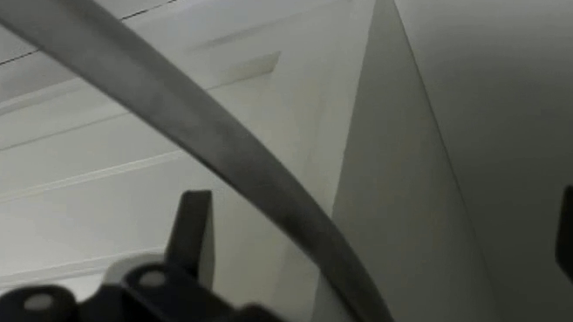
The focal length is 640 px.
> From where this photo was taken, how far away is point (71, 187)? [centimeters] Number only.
28.9
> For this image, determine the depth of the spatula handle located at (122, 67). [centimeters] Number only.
11.9
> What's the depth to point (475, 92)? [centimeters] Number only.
35.7
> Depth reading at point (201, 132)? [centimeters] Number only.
12.8
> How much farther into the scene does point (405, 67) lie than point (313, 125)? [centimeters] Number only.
8.1
